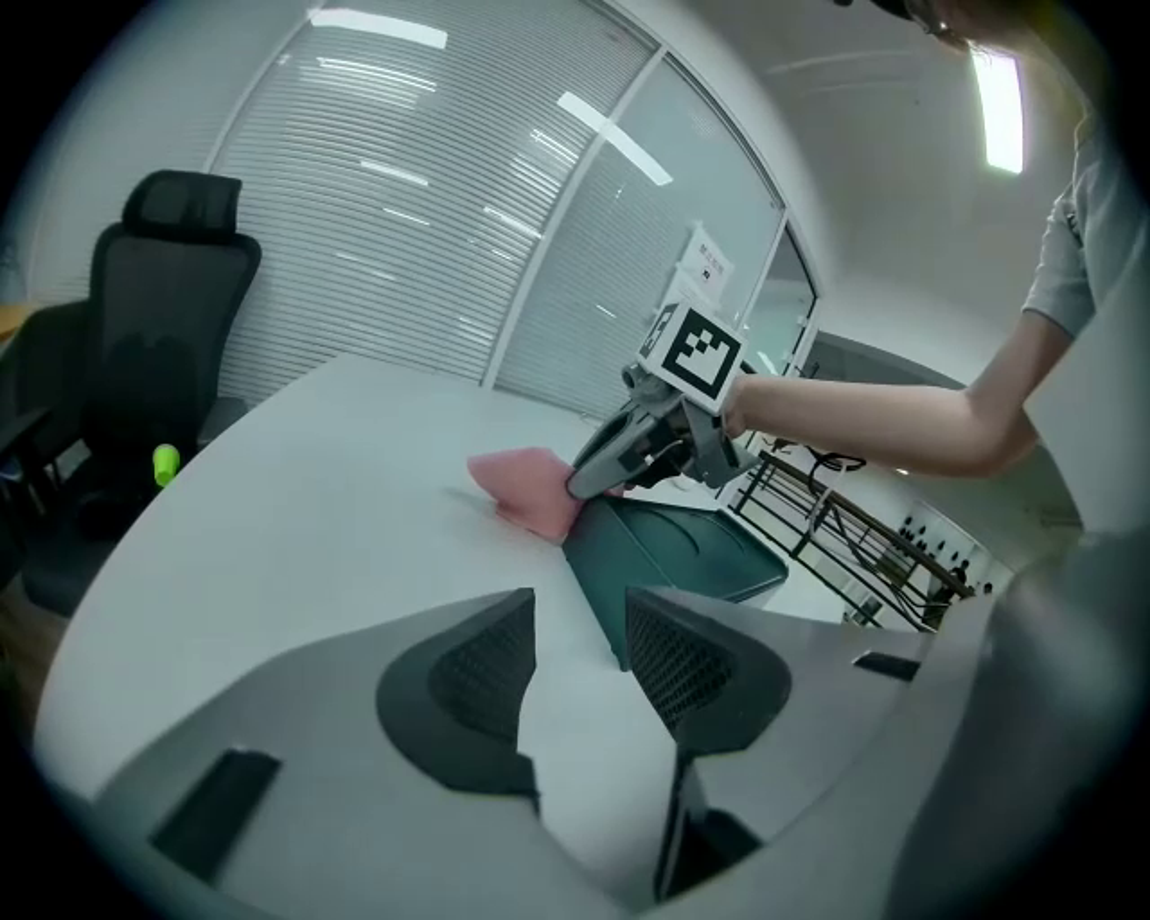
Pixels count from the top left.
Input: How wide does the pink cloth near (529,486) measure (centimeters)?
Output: Around 12 cm.
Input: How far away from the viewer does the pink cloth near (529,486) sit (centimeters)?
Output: Around 26 cm.
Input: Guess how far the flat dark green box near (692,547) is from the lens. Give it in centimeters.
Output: Around 25 cm.
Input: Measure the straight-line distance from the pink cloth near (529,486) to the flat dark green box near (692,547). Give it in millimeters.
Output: Around 174 mm.
